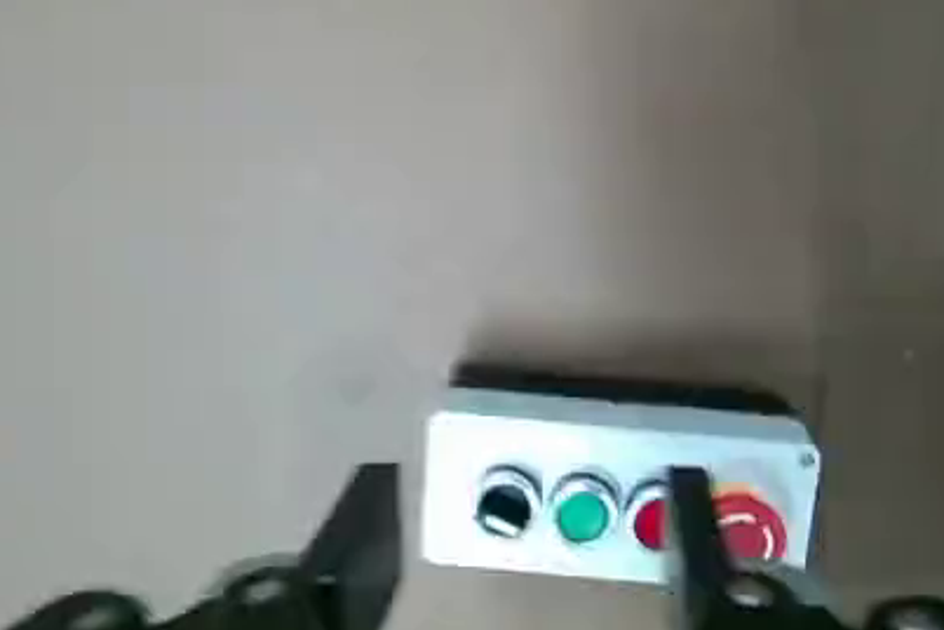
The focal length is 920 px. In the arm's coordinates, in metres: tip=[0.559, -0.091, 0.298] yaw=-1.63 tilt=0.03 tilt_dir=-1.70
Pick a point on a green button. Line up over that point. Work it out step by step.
Green button: pixel (583, 515)
Spot straight below the gripper: (556, 239)
Offset right in the image ≈ 0.011 m
Offset up in the image ≈ -0.108 m
Image right, in the arm's axes = (cos(yaw), sin(yaw)) = (cos(-1.63), sin(-1.63)) = (-0.059, -0.998)
Image up, in the arm's axes = (-sin(yaw), cos(yaw)) = (0.998, -0.059)
Move = offset right × image right + offset up × image up = 0.011 × (-0.059, -0.998) + (-0.108) × (0.998, -0.059) = (-0.108, -0.005) m
Target = tip + move = (0.559, -0.091) + (-0.108, -0.005) = (0.451, -0.096) m
Length of the move = √((-0.108)² + (-0.005)²) = 0.108 m
Lined up before the move (within 0.02 m)? 0.108 ≥ 0.02, so no
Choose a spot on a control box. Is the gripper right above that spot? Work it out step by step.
Control box: pixel (545, 464)
Spot straight below the gripper: (556, 239)
Offset right in the image ≈ -0.004 m
Offset up in the image ≈ -0.088 m
Image right, in the arm's axes = (cos(yaw), sin(yaw)) = (cos(-1.63), sin(-1.63)) = (-0.059, -0.998)
Image up, in the arm's axes = (-sin(yaw), cos(yaw)) = (0.998, -0.059)
Move = offset right × image right + offset up × image up = -0.004 × (-0.059, -0.998) + (-0.088) × (0.998, -0.059) = (-0.088, 0.009) m
Target = tip + move = (0.559, -0.091) + (-0.088, 0.009) = (0.471, -0.082) m
Length of the move = √((-0.088)² + 0.009²) = 0.088 m
Lined up (within 0.02 m)? 0.088 ≥ 0.02, so no
